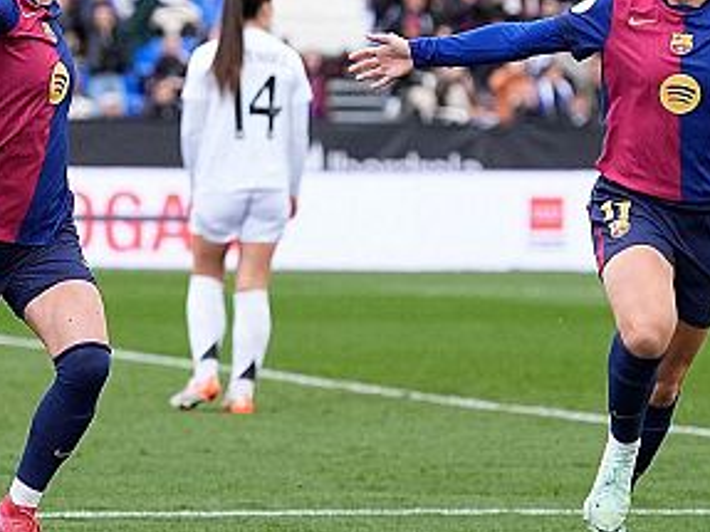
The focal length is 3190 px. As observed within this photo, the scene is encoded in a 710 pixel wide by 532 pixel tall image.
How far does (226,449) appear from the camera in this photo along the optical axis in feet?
47.9

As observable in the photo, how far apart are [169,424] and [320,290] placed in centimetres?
1184

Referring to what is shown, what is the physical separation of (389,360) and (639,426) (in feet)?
32.0

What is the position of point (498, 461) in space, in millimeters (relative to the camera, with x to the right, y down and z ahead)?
(638, 868, 14183)

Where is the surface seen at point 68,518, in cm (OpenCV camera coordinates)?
(-104, 92, 1167)

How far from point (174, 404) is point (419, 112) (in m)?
17.2

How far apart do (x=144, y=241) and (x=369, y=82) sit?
19.6 m

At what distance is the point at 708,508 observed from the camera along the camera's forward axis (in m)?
12.3

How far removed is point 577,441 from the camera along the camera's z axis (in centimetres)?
1527

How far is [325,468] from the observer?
13.7m

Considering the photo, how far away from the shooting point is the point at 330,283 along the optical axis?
28.8 metres

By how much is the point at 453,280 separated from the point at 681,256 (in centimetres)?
1879

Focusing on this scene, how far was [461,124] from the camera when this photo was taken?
31.1m

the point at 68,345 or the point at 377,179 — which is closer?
the point at 68,345

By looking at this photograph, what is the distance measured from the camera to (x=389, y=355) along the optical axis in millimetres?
20806

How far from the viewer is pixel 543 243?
31378 millimetres

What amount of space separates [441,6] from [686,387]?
17847 millimetres

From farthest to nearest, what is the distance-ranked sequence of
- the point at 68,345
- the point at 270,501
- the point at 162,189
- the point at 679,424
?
the point at 162,189, the point at 679,424, the point at 270,501, the point at 68,345

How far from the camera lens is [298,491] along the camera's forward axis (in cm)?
1277

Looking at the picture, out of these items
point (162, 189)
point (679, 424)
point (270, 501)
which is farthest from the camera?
point (162, 189)

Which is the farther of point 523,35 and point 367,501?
point 367,501

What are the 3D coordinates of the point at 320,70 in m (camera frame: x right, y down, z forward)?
(-0.37, -2.10, 34.16)

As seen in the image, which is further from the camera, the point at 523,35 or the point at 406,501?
the point at 406,501
